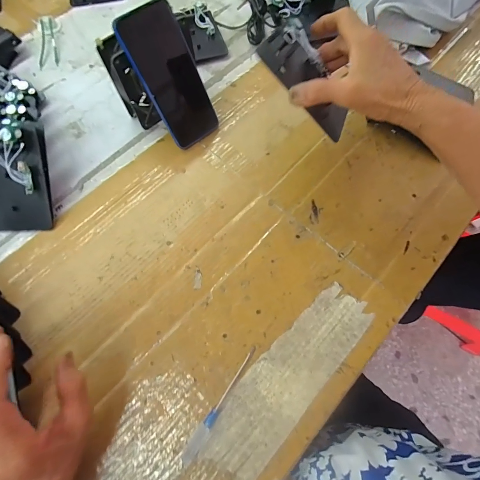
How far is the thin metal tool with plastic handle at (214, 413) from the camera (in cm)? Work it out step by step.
Edges: (255, 349), (182, 459)
True size ≈ 14.1 cm
Size in pixels = √((255 - 182)² + (459 - 349)²) = 132 px
Focal length ≈ 280 px
Distance from the camera = focal length × true size / size in pixels = 280 × 14.1 / 132 = 29.9 cm
